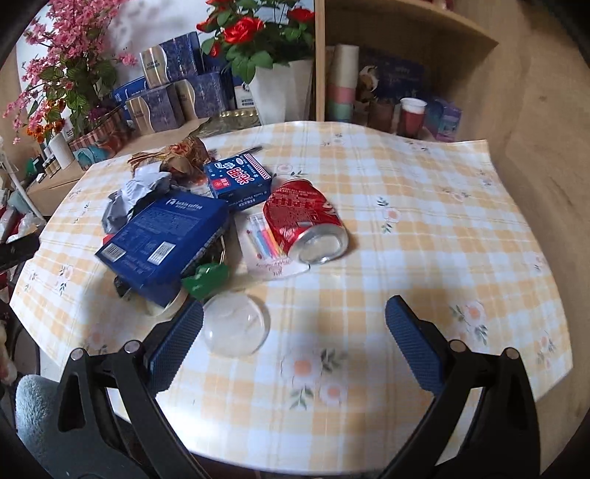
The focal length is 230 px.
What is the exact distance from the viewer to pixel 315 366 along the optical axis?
0.605ft

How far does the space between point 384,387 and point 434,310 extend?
4.04 inches

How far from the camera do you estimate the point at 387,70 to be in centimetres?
53.2

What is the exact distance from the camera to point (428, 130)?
55.9 centimetres

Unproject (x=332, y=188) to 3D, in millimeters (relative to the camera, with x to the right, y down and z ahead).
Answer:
(56, -74, 341)

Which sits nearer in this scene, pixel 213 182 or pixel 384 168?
pixel 213 182

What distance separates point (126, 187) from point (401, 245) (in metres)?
0.391

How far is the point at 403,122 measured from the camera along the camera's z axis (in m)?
0.478

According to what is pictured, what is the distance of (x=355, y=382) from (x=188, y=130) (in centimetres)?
75.6

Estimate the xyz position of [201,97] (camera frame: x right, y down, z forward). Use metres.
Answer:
(-0.312, -0.462, 0.602)

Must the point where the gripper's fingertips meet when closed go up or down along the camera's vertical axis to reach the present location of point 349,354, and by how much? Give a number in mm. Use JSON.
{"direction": "down", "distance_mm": 75}

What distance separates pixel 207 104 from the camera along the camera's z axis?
2.054 feet

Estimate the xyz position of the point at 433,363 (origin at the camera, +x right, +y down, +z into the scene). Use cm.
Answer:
(5.0, 4.6, 6.1)

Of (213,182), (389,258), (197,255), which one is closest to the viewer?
(197,255)

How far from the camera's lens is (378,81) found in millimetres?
527

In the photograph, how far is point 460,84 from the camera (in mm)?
405

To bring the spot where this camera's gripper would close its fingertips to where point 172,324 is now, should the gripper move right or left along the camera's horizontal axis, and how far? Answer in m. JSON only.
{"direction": "left", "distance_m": 0.053}

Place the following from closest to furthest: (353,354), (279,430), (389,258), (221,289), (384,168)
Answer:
(279,430)
(353,354)
(221,289)
(389,258)
(384,168)

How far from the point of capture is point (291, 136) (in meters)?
0.458

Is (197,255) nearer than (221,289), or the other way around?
(197,255)

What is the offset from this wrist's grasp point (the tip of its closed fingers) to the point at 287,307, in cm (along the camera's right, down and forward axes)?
(-1.0, 3.6, 9.6)

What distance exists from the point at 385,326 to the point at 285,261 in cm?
13.1

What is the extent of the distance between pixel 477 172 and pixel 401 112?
0.788 ft

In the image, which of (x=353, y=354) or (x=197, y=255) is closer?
(x=353, y=354)

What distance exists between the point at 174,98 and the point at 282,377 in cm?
81.6

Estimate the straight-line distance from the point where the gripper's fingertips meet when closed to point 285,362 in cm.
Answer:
10.0

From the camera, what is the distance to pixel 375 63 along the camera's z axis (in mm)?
480
